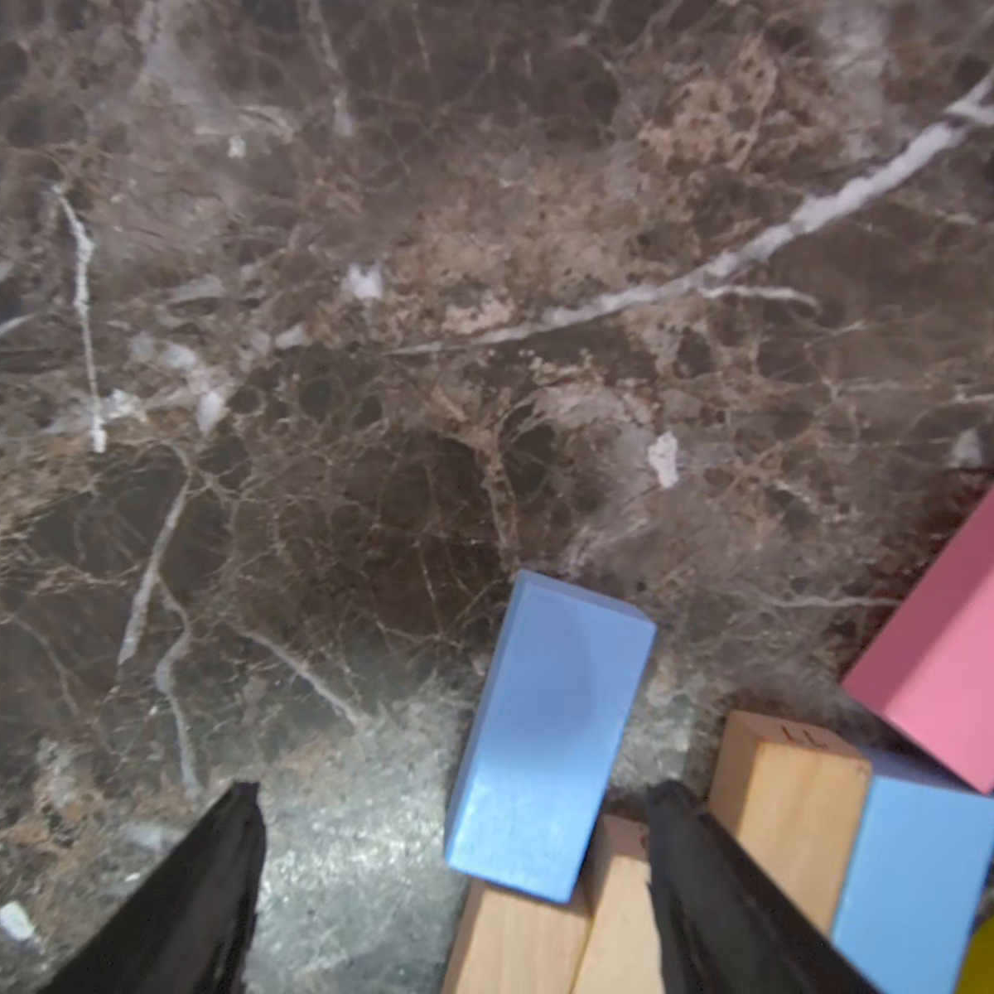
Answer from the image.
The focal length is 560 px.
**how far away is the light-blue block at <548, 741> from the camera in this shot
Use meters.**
0.118

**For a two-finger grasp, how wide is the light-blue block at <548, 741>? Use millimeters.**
31

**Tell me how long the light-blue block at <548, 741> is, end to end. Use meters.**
0.063

